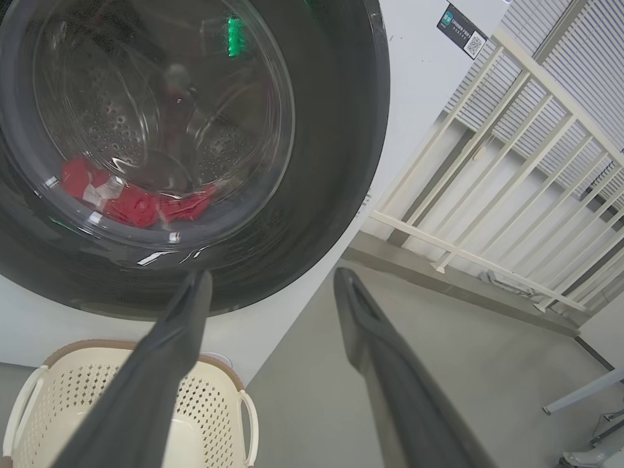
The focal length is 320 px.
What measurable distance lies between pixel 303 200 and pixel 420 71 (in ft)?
0.62

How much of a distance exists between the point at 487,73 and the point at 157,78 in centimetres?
126.2

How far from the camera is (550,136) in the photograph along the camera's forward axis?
1.40m

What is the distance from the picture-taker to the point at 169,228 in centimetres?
40.6

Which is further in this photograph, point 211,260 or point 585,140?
point 585,140

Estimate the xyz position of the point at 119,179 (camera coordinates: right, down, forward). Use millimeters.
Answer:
(-256, -73, 393)

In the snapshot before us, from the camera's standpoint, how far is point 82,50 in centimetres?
29.4

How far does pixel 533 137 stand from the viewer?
1406 millimetres

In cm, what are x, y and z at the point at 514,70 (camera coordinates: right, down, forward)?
(74.2, -60.2, 121.8)

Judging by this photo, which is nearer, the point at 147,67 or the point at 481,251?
the point at 147,67

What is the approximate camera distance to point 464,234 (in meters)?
1.67

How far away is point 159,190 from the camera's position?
16.19 inches

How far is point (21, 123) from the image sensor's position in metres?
0.28

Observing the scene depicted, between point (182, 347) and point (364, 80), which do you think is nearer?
point (182, 347)

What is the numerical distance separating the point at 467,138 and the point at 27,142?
4.989ft

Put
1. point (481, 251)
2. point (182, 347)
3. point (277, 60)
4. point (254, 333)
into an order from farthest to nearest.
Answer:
point (481, 251), point (254, 333), point (277, 60), point (182, 347)

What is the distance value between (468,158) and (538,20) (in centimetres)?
52.7

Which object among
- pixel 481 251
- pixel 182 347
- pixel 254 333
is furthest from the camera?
pixel 481 251

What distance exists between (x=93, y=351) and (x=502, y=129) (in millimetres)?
1547

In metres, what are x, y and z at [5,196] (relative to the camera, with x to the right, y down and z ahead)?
(-0.317, -0.038, 0.283)

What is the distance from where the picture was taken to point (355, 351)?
82mm

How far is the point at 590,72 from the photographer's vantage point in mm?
1297

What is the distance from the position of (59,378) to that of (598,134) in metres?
1.98
